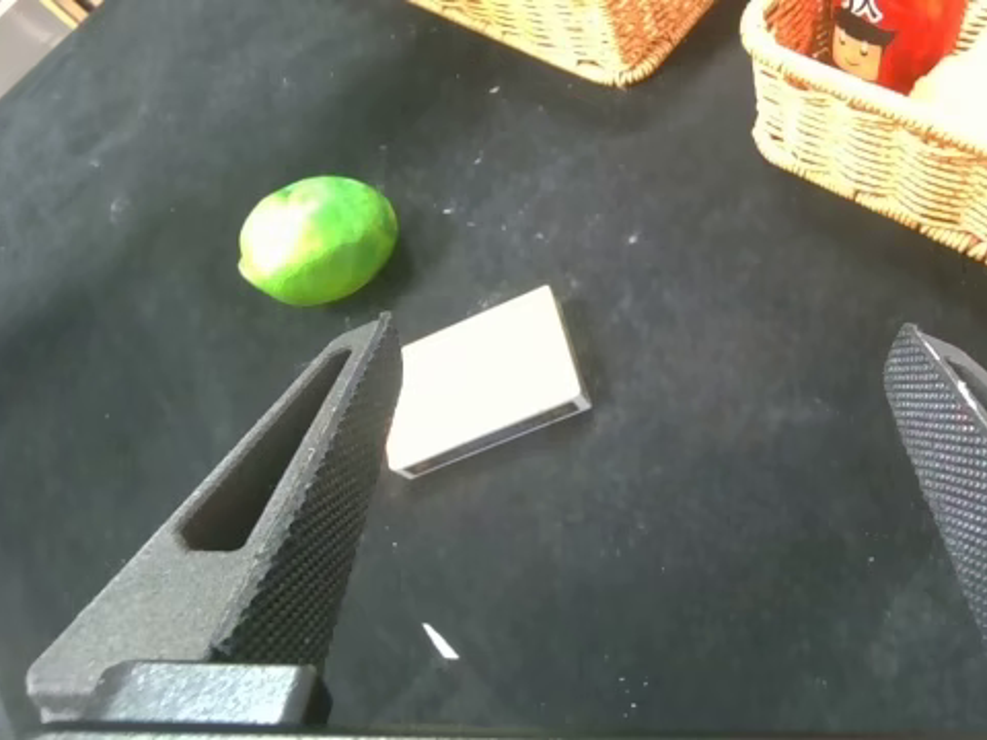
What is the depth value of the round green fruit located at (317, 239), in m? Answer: About 0.337 meters.
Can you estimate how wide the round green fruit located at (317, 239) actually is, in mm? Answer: About 80 millimeters across.
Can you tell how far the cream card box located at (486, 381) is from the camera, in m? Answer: Depth: 0.312 meters.
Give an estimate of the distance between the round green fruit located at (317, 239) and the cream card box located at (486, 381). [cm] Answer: Close to 11.7 centimeters.
